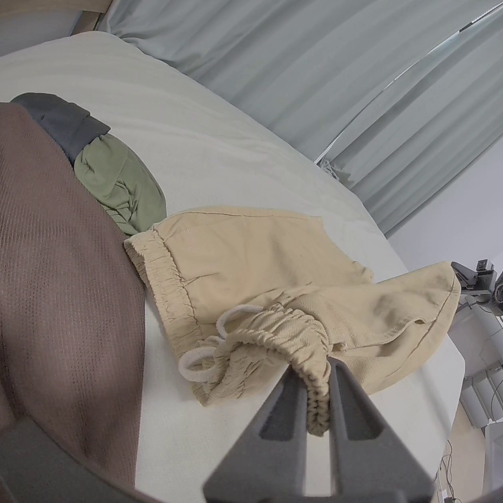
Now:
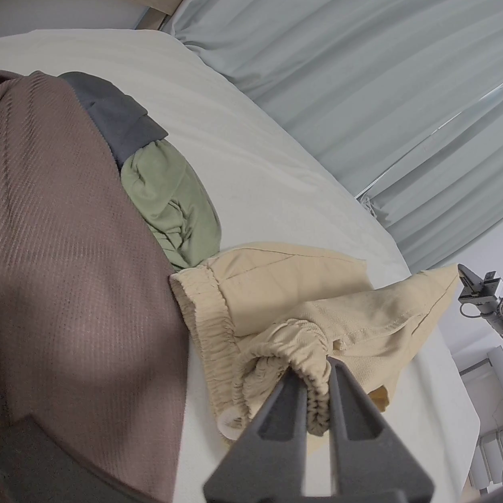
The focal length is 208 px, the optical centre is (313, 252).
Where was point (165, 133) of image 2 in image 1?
[108, 128]
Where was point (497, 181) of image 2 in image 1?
[456, 131]
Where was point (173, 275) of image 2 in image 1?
[125, 240]
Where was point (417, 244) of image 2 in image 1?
[383, 201]
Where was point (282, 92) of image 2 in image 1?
[224, 68]
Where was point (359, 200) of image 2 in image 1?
[319, 165]
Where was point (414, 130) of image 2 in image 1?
[365, 88]
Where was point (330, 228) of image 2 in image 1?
[282, 191]
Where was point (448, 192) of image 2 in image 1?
[407, 146]
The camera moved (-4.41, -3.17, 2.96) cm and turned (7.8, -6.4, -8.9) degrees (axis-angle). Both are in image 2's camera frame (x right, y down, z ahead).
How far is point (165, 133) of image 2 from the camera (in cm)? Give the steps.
In image 1: (108, 128)
Lens distortion: too large to triangulate
Depth ≈ 19.3 cm
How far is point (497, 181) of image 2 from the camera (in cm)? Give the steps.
In image 1: (456, 131)
Lens distortion: too large to triangulate
Depth ≈ 134.8 cm
